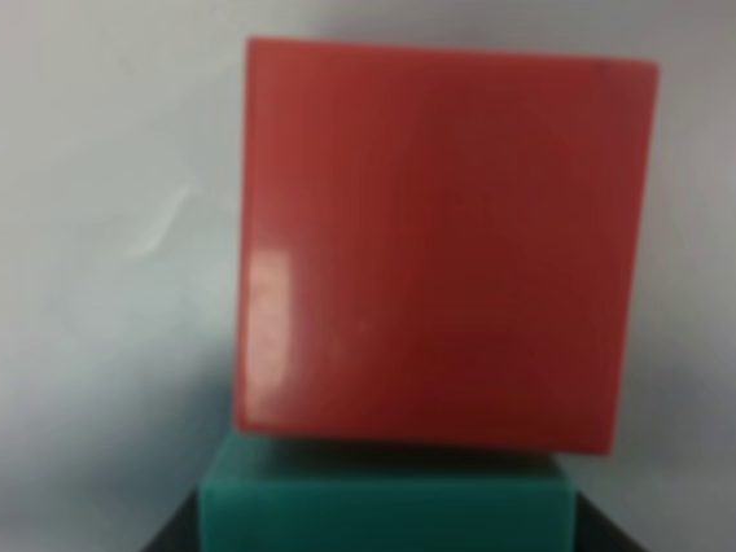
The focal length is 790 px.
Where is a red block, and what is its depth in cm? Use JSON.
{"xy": [442, 204], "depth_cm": 8.3}
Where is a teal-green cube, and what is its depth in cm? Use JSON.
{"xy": [322, 531], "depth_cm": 9.7}
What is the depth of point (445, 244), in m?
0.083
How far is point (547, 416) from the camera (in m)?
0.086
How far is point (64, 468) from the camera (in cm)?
12.4
